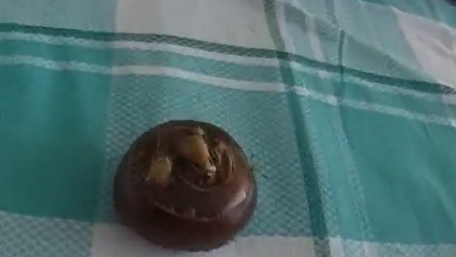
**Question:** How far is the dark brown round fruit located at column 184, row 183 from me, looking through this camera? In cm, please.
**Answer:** Around 14.5 cm

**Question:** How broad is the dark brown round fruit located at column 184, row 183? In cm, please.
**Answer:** Around 4.5 cm

